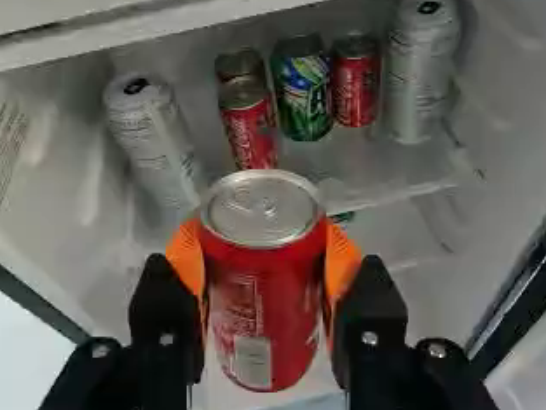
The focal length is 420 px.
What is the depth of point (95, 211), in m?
0.40
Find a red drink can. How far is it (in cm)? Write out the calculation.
Pixel: (243, 98)
Edge pixels: (226, 128), (270, 119)
Apparent span = √((270 − 226)² + (128 − 119)²) = 45 px
Real span ≈ 4.9 cm
Distance = focal length × real span ÷ apparent span = 420 × 4.9 ÷ 45 = 45.7 cm
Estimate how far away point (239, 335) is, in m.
0.19
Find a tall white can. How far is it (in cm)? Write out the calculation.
Pixel: (426, 32)
Edge pixels: (384, 61), (451, 72)
Apparent span = √((451 − 384)² + (72 − 61)²) = 68 px
Real span ≈ 6.6 cm
Distance = focal length × real span ÷ apparent span = 420 × 6.6 ÷ 68 = 40.8 cm
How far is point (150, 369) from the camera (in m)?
0.12
